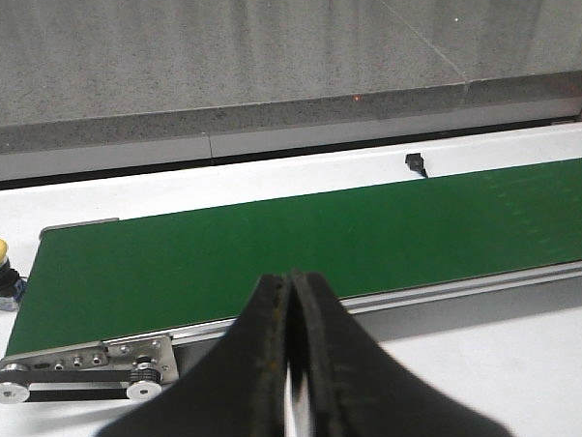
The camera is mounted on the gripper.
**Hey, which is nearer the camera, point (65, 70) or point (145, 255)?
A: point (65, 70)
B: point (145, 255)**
B

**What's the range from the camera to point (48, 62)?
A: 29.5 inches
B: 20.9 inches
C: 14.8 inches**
A

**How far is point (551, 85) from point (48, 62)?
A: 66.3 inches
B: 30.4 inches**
B

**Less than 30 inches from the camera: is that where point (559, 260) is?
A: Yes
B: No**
A

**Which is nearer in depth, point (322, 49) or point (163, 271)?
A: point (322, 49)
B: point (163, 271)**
B

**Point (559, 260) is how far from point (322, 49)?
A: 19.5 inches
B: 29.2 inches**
A

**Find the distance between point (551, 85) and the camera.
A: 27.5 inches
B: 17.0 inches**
A

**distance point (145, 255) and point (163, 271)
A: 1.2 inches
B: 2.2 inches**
A

